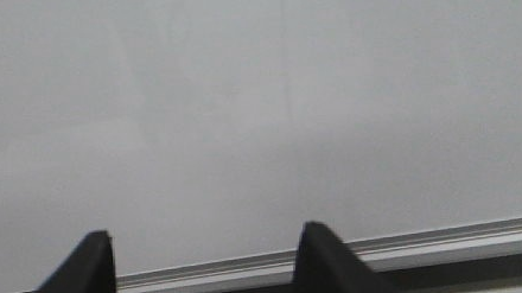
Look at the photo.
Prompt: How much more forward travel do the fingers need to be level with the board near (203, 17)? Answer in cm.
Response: 17 cm

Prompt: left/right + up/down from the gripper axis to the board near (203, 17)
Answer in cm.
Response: left 0 cm / up 2 cm

